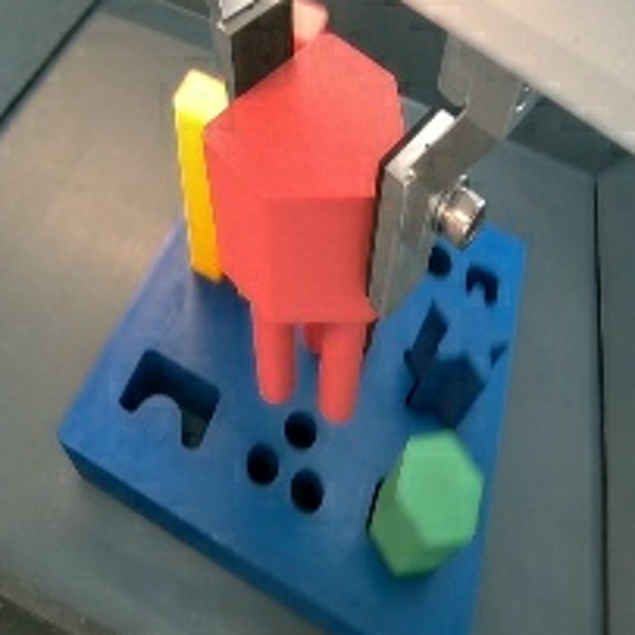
The spot at [395, 586] lies at roughly twenty-five centimetres from the camera.
Out of the spot at [361, 289] and the spot at [157, 64], closest to the camera is the spot at [361, 289].
Measured in 3D, the distance from the spot at [320, 179] to the spot at [157, 64] is forty centimetres.
The range from the camera to the spot at [320, 179] is twelve centimetres.
The distance from the camera to the spot at [577, 229] is forty-four centimetres.
Between the spot at [298, 351] and the spot at [270, 1], the one lying at greater depth is the spot at [298, 351].
The distance of the spot at [395, 586] from the spot at [270, 1] is about twenty-one centimetres.
distance from the spot at [361, 289] to the spot at [298, 351] is roughly sixteen centimetres
